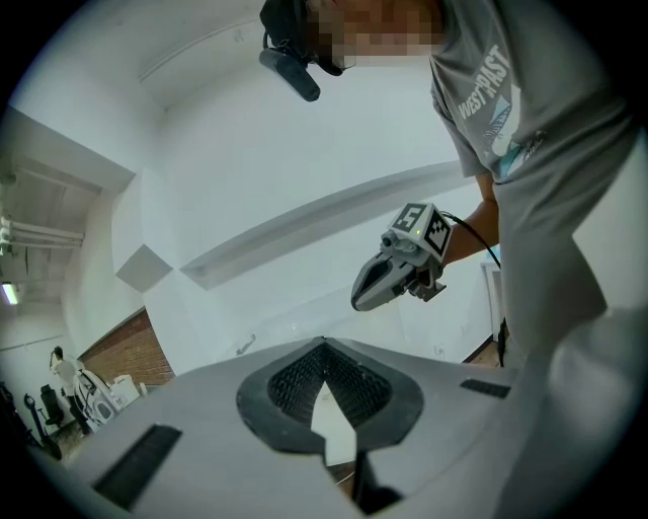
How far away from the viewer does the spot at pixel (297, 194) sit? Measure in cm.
roughly 63.7 cm

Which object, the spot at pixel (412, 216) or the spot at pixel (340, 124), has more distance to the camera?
the spot at pixel (340, 124)

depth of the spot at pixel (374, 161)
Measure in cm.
roughly 63.9 cm

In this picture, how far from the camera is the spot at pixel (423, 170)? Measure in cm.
roughly 72.4 cm

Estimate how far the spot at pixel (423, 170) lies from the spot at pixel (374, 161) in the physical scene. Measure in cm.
roughly 35.6 cm

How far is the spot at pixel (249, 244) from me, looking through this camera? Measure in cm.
roughly 79.5 cm

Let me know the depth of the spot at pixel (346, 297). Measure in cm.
roughly 79.7 cm

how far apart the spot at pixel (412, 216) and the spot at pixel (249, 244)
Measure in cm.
roughly 80.2 cm

